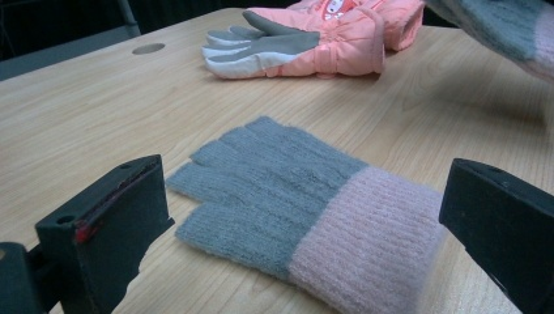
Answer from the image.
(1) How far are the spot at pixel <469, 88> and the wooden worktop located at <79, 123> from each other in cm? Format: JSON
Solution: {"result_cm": 36.7}
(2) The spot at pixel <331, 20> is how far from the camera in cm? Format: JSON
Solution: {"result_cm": 31.7}
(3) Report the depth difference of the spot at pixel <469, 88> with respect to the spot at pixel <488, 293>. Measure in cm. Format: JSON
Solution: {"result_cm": 13.7}
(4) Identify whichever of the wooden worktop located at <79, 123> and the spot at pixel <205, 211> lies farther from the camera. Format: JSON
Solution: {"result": "wooden worktop located at <79, 123>"}
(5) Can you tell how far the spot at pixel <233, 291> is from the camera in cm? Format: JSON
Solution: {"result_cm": 12.9}
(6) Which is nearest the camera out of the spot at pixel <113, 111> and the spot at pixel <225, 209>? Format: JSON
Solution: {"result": "spot at pixel <225, 209>"}
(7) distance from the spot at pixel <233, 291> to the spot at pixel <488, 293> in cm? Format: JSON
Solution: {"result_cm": 10.9}
